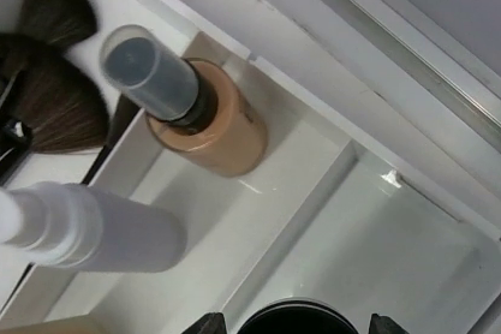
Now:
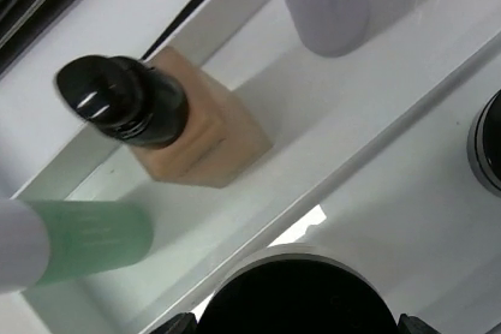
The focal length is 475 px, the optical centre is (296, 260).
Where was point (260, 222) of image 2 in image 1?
out of view
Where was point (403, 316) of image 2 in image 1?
on the gripper
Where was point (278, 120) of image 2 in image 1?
[130, 332]
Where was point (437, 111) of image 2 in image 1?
[259, 299]
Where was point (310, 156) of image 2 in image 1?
out of view
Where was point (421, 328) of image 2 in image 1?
on the gripper
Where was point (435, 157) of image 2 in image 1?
out of view
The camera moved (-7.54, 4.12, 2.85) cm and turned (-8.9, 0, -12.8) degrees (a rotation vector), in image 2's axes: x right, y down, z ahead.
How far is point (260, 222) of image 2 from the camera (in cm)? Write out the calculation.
In image 1: out of view, so can't triangulate
Estimated depth ≈ 21.2 cm
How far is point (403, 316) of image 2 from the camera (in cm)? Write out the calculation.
In image 1: it moves with the camera, so can't triangulate
Estimated depth ≈ 14.3 cm
